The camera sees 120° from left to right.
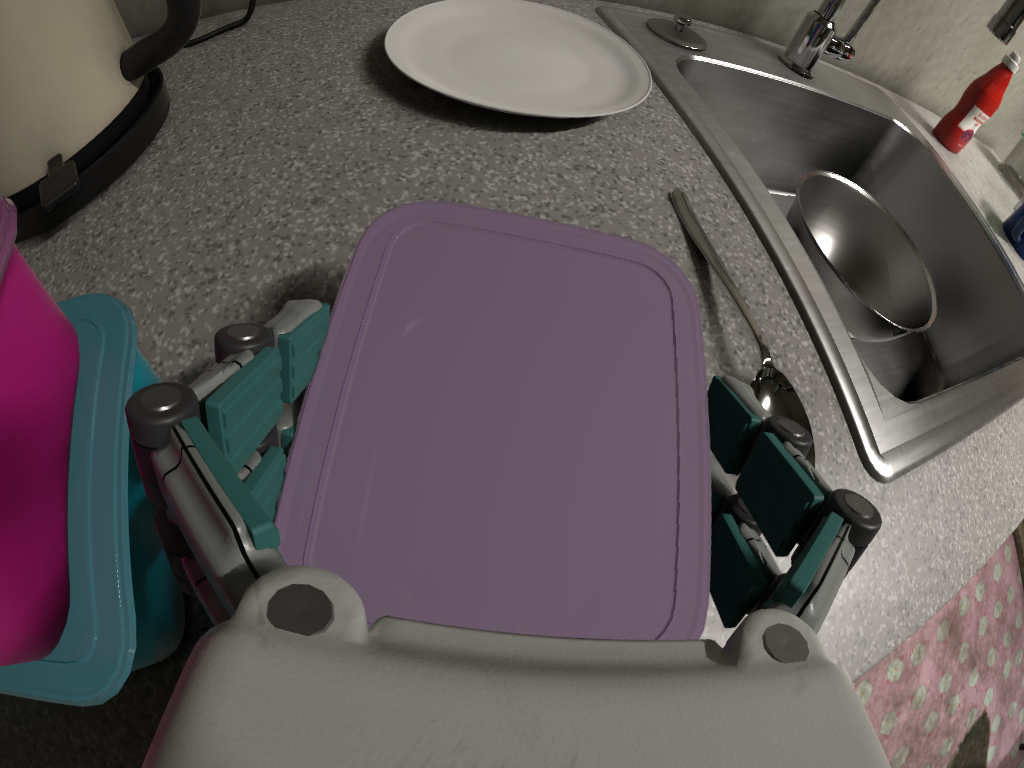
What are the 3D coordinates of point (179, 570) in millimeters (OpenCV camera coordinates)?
(-73, 41, 84)

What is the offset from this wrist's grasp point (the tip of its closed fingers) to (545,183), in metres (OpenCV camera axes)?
(0.018, -0.121, 0.110)

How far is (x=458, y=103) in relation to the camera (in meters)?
0.282

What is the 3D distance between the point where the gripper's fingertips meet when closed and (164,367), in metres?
0.161

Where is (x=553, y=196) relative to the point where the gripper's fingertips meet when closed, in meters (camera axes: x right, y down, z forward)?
(0.022, -0.112, 0.107)

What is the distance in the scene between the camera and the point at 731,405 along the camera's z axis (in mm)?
131

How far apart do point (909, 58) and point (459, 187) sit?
2.750ft

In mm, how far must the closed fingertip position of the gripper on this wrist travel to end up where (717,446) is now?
63

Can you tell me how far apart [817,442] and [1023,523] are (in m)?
2.534

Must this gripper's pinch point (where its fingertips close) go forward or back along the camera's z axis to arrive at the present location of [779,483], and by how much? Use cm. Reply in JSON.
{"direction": "back", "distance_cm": 4.6}

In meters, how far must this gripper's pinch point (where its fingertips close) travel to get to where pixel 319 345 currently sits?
0.061

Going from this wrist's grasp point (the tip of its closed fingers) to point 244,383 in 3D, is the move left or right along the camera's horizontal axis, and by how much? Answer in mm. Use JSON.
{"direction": "left", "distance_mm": 54}

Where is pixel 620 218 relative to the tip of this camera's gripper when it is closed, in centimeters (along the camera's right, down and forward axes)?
(6.0, -10.0, 10.8)

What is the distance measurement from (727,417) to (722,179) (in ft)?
0.770

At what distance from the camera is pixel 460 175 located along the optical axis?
0.252 meters

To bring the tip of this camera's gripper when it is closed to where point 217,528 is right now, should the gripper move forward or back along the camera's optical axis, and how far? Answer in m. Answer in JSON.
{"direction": "back", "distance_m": 0.091}

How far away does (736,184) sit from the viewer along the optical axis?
28.8 centimetres

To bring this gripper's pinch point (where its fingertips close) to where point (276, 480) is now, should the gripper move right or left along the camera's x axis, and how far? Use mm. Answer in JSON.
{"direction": "left", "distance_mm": 61}

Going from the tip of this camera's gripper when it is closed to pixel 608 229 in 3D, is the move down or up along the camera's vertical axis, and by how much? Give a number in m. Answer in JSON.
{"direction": "up", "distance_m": 0.092}

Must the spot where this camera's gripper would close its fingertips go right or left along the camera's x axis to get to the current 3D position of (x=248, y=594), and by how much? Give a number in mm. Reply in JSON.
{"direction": "left", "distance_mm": 31}
